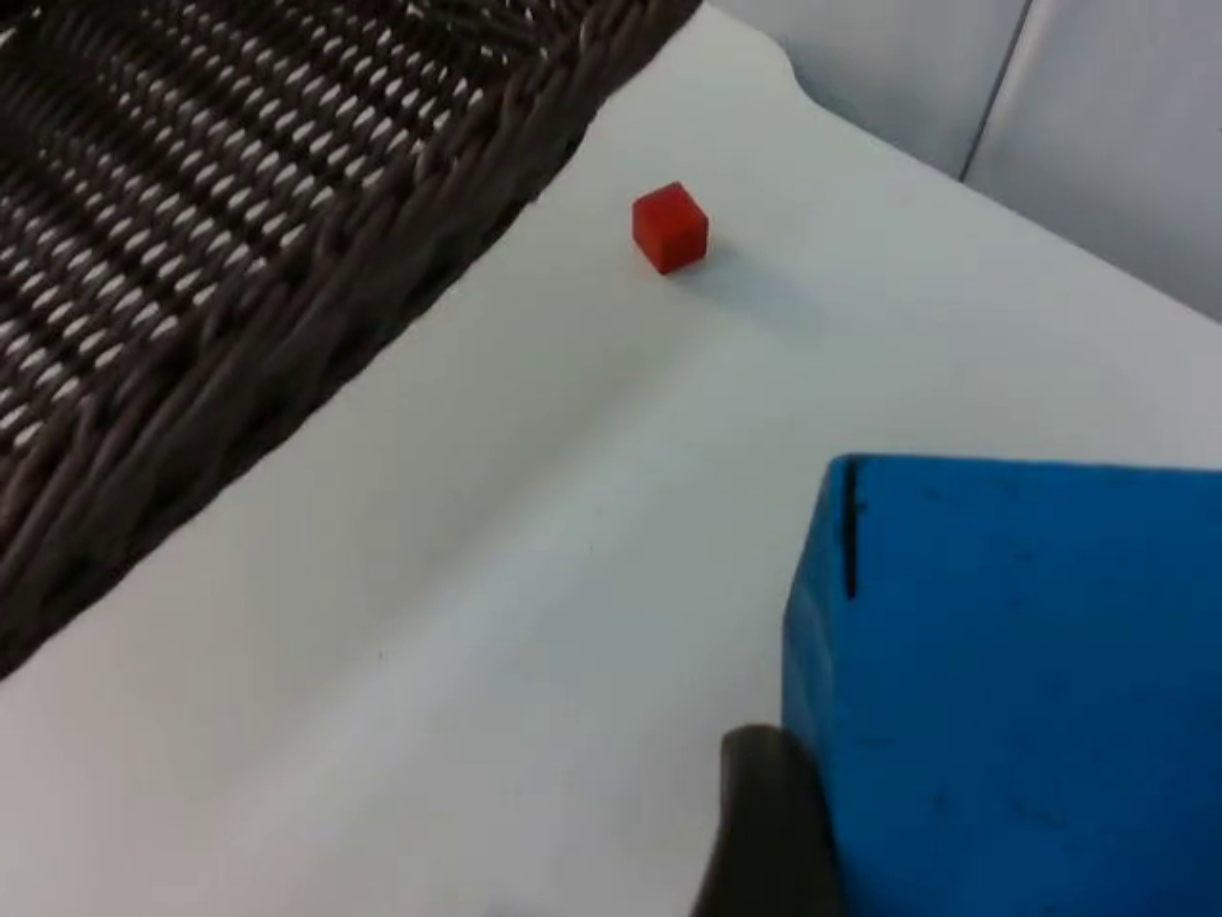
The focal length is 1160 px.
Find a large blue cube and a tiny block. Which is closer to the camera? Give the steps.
Large blue cube: at (1012, 669), depth ≈ 9.8 cm
Tiny block: at (669, 228), depth ≈ 58.0 cm
Compare the depths: 9.8 < 58.0
Closer to the camera: large blue cube
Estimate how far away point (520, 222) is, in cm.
61.6
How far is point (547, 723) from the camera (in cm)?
48.0
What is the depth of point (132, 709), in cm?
47.9
